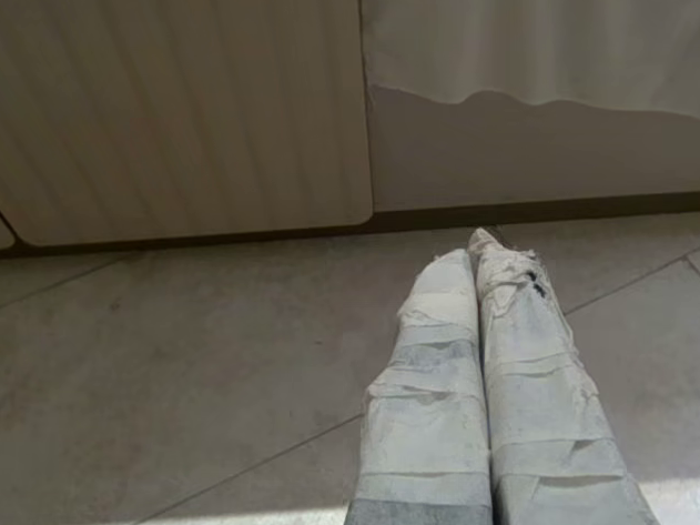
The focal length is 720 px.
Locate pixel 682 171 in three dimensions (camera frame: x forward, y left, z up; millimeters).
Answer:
(838, -406, 111)

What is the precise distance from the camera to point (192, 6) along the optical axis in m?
0.64

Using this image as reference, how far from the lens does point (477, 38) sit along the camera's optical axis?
2.222 ft

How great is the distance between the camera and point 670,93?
2.366 feet

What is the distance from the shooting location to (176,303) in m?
0.89

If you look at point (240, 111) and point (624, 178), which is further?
point (624, 178)

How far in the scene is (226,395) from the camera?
808 mm

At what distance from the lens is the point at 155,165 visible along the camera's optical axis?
79.2cm

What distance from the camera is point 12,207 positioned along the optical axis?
0.84 meters

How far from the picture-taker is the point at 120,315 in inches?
34.88

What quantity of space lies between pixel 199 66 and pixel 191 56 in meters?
0.01

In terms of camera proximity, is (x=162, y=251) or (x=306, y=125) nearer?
(x=306, y=125)

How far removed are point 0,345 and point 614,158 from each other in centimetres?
75.5

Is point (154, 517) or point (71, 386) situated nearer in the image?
point (154, 517)

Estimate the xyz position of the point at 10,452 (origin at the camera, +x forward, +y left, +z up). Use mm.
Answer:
(790, 363, -206)

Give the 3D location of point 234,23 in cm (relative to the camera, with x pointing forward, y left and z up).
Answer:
(65.1, 9.9, 20.8)

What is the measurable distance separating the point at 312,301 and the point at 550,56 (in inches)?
15.45

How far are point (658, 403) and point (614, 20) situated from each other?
1.334 ft

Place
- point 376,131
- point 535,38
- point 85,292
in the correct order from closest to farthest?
point 535,38 → point 376,131 → point 85,292

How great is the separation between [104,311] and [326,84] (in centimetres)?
40.2

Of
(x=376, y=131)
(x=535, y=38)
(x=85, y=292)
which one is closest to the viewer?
(x=535, y=38)

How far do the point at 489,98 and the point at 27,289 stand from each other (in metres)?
0.61

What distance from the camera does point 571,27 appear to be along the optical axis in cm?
66.9
